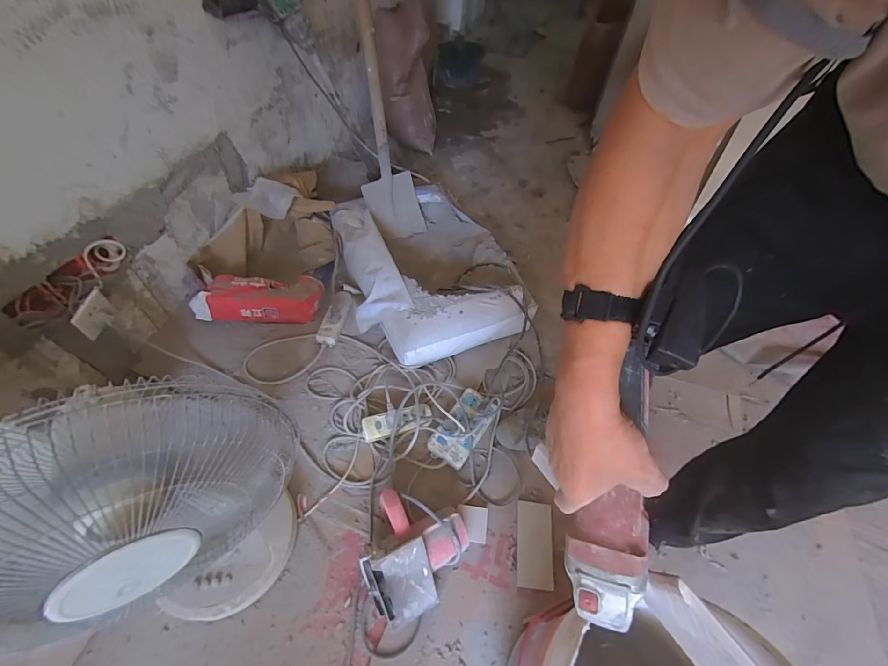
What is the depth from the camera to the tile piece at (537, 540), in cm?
79.5
